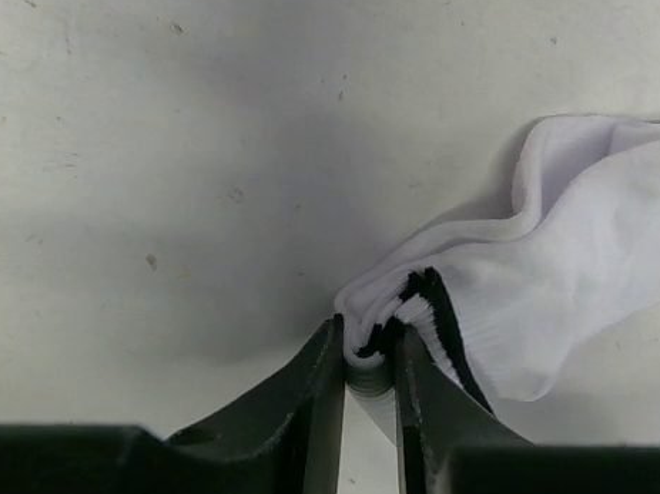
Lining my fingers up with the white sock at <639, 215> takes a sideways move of 8.6 cm to the right.
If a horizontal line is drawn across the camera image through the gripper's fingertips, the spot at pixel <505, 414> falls below it.
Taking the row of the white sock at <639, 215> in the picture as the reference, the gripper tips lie below it.
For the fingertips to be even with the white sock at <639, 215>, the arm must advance 4.9 cm.
